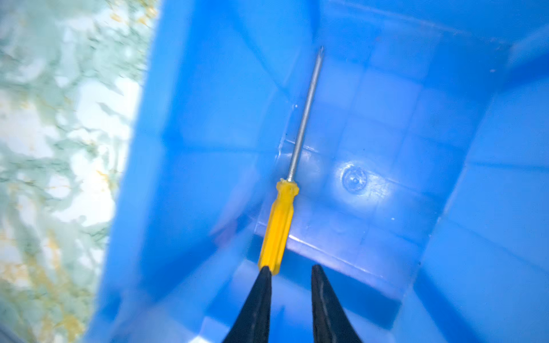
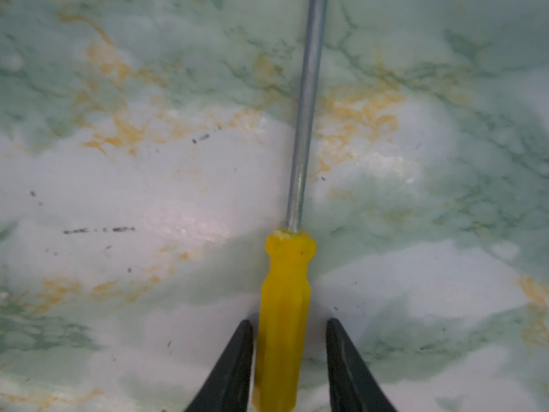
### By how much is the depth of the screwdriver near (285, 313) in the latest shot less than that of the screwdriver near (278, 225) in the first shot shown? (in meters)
0.065 meters.

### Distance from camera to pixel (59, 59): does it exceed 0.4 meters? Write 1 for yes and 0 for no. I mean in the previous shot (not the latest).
0

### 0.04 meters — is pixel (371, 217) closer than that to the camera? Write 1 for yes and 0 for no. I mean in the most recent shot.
0

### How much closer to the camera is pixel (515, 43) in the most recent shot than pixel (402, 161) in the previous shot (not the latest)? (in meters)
0.071 meters.

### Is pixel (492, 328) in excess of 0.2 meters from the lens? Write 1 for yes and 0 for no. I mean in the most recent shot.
0

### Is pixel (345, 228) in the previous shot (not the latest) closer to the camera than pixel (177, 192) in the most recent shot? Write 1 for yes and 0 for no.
0

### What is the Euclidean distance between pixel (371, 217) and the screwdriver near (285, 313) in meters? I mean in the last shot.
Around 0.044 meters.

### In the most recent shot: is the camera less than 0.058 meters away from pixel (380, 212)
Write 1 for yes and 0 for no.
0

